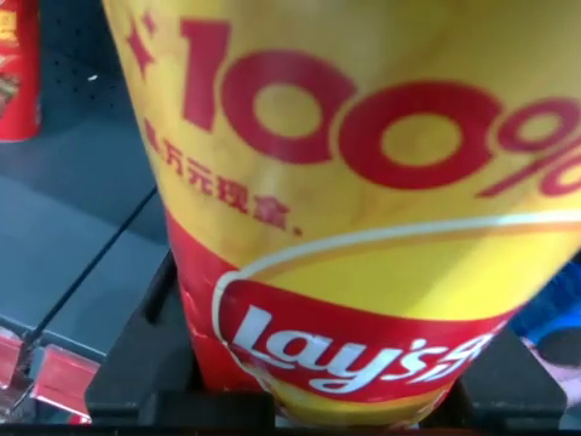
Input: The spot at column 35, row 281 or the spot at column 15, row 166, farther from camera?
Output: the spot at column 15, row 166
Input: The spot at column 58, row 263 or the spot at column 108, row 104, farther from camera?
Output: the spot at column 108, row 104
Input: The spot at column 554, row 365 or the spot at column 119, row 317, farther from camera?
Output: the spot at column 554, row 365
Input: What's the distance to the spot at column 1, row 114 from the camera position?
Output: 362 millimeters
